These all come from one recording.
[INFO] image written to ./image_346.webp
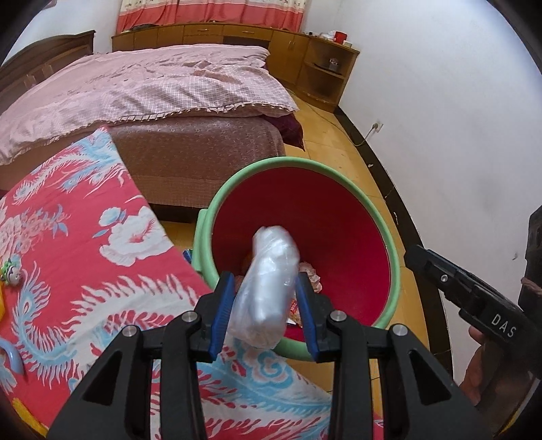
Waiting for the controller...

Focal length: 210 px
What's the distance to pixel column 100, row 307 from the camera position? approximately 0.113 m
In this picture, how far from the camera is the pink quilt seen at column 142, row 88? approximately 0.459 m
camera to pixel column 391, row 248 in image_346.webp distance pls approximately 0.243 m
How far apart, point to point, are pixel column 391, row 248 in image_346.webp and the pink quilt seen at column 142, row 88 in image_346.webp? approximately 0.755 m
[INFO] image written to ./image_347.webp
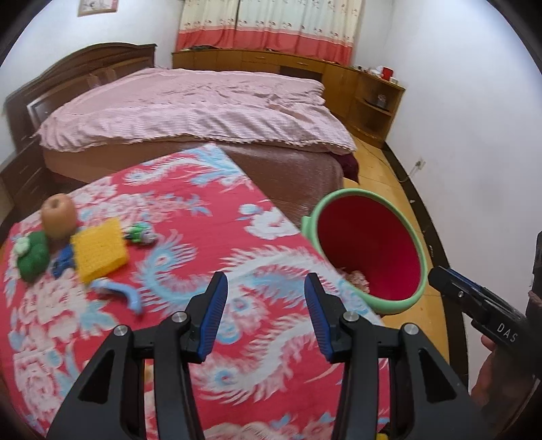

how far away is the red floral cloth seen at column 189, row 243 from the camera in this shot approximately 0.249 m
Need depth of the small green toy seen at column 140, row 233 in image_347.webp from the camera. approximately 0.227 m
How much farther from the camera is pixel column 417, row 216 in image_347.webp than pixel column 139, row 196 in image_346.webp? 1.096 m
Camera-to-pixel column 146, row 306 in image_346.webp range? approximately 0.126 m
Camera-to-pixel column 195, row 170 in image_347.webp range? approximately 0.358 m
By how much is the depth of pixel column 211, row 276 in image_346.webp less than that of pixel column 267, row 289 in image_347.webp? 0.052 m
